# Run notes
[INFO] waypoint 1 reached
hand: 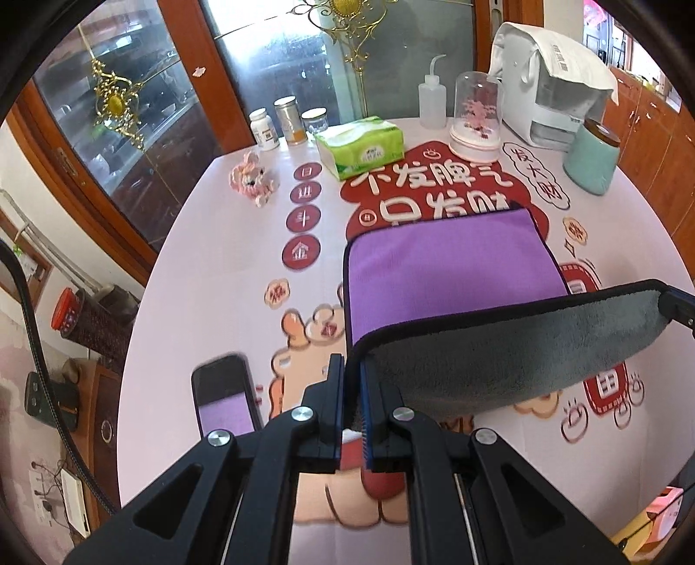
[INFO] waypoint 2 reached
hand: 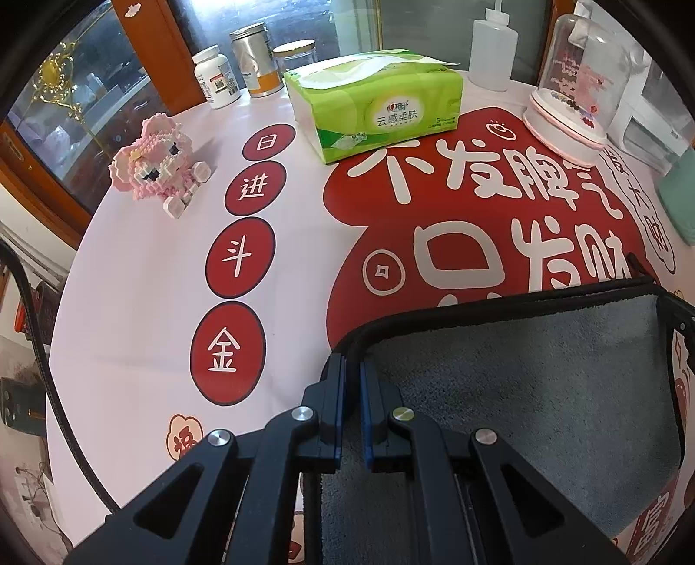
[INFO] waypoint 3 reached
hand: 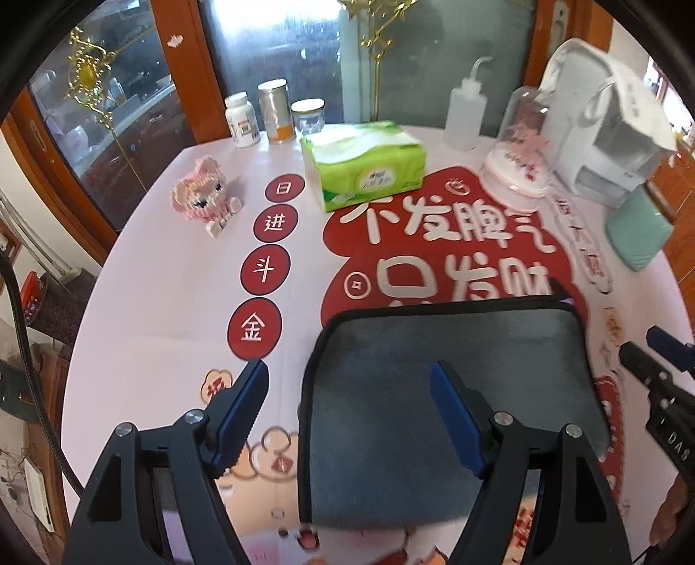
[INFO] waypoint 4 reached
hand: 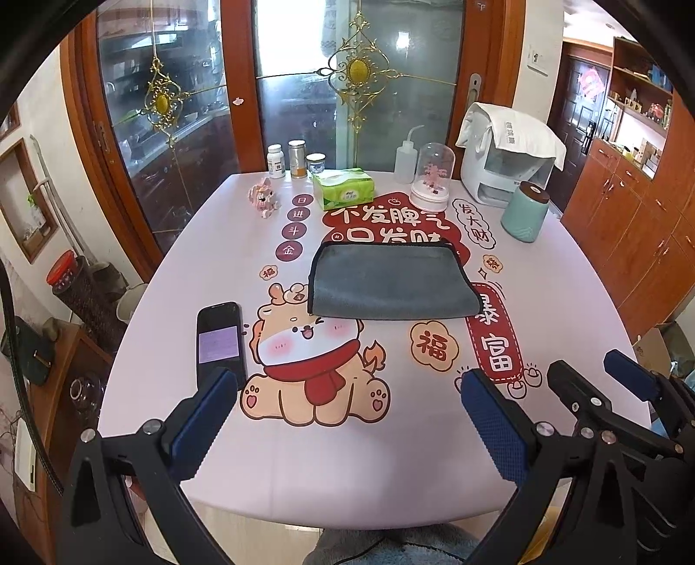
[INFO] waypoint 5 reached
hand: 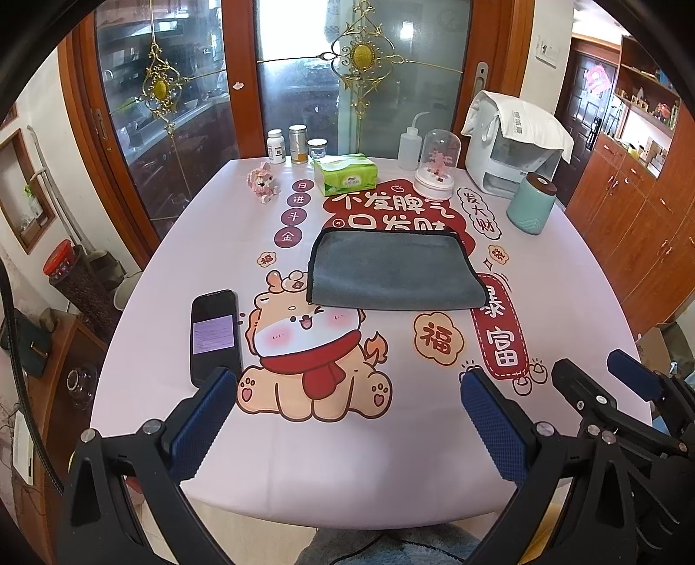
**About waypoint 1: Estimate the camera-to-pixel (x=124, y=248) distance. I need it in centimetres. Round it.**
Pixel (x=124, y=248) sits about 87 cm away.

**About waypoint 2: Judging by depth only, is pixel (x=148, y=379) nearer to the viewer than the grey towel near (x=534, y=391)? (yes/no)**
no

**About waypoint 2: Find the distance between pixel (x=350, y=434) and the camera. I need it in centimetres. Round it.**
I'd say 11 cm.

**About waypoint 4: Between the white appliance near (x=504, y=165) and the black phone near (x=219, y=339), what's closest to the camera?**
The black phone, it seems.

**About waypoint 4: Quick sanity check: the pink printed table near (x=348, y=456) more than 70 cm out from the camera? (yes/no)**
no

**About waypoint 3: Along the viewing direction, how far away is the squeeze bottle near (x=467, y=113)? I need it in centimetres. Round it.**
33 cm from the camera.

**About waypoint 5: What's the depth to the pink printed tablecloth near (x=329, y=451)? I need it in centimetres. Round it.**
About 29 cm from the camera.

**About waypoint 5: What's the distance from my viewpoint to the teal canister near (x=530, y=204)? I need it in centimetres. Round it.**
I'd say 51 cm.

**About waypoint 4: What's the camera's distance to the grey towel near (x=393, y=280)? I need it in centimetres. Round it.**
It's 48 cm away.

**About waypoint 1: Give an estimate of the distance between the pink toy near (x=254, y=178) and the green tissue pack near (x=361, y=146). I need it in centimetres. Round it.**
19 cm or so.

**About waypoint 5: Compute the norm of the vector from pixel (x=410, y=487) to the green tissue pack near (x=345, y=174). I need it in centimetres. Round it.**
The distance is about 60 cm.

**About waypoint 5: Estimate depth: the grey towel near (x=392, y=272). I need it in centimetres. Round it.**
It's about 45 cm away.

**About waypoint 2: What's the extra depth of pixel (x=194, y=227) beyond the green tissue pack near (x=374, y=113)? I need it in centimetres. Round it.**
3 cm more distance.

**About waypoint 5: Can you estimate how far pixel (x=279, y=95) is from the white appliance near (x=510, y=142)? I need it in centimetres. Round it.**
Somewhere around 67 cm.

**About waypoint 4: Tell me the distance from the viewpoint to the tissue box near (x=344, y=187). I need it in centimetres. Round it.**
About 60 cm from the camera.

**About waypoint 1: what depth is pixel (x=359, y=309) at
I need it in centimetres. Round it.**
About 30 cm from the camera.

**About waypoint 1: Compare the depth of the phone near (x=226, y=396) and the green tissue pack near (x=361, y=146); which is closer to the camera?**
Should be the phone.

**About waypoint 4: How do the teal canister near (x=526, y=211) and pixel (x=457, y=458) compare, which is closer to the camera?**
Pixel (x=457, y=458) is nearer the lens.

